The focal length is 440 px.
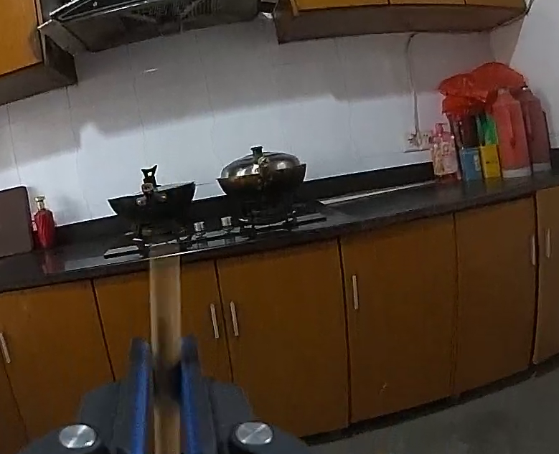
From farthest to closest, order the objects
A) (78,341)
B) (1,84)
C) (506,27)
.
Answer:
(506,27) > (1,84) > (78,341)

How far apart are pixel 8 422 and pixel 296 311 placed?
1.078 metres

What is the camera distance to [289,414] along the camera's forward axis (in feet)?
4.514

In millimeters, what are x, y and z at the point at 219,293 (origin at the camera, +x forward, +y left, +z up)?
(1285, 173, -196)

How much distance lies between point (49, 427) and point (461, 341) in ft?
4.804

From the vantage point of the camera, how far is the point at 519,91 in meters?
1.658

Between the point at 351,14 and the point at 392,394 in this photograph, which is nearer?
the point at 392,394

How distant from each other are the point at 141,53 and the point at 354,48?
0.928 metres

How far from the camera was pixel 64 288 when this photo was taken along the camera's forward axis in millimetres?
1207

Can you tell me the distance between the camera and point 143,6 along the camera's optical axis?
1.333m

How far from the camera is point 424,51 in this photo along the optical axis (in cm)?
189.7

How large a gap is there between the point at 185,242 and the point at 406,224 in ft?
2.287

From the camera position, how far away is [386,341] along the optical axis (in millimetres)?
1391

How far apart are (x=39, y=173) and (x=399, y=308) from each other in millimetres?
1533

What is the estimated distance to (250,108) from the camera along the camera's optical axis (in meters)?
1.801

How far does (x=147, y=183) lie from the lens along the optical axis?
4.556ft

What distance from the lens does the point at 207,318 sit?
1287mm

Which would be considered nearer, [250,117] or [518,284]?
[518,284]

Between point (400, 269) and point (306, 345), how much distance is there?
38.1cm

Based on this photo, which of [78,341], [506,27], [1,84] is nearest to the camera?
[78,341]

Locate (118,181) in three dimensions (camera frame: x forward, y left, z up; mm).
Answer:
(1744, 663, 193)

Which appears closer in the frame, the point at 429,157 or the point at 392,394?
the point at 392,394

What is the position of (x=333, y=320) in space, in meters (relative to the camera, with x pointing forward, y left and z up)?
(1.352, -0.175, -0.287)
